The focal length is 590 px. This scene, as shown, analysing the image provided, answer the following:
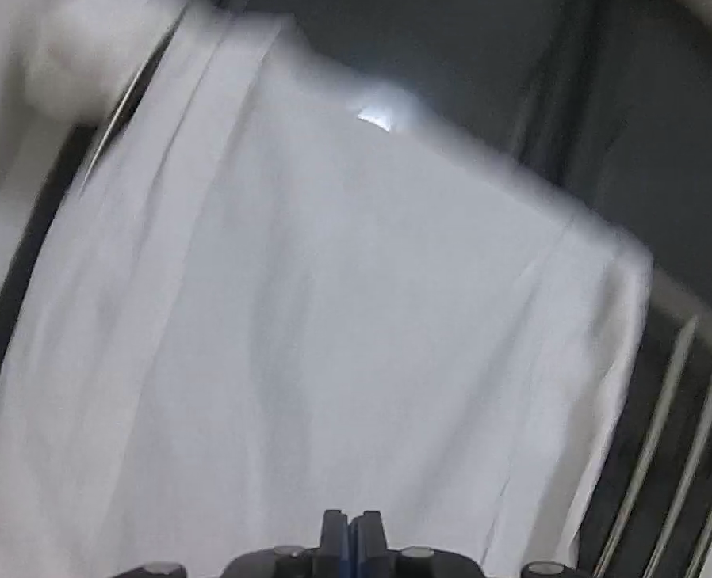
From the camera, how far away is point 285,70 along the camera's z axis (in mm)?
642

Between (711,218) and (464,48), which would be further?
(711,218)

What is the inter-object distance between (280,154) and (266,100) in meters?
0.065

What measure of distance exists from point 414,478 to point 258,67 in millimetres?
508

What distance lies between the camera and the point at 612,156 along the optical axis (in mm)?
1009

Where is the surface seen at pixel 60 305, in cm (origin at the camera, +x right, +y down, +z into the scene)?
(-29.2, 0.8, 53.3)

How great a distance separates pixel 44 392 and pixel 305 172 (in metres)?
0.361

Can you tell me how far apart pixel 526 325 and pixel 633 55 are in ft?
2.441

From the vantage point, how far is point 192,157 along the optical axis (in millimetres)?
590

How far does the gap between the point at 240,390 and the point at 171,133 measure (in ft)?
0.936

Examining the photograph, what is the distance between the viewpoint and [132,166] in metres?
0.567

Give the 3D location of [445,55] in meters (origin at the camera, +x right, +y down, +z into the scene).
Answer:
(0.145, -0.393, 0.915)

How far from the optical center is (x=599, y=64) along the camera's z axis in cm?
102.9

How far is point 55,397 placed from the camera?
0.527m

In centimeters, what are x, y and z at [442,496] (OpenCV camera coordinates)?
(10.5, 24.6, 66.6)

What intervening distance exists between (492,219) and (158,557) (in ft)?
1.852

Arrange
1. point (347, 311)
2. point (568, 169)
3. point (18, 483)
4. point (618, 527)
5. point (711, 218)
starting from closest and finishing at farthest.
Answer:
point (18, 483)
point (347, 311)
point (618, 527)
point (568, 169)
point (711, 218)

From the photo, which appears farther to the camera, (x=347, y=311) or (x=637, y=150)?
(x=637, y=150)

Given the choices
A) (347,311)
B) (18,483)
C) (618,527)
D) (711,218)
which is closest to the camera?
(18,483)

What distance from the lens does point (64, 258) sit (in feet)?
1.761

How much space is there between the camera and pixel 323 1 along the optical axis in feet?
2.802

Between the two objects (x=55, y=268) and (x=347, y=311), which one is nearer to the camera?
(x=55, y=268)

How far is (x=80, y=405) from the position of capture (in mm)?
536
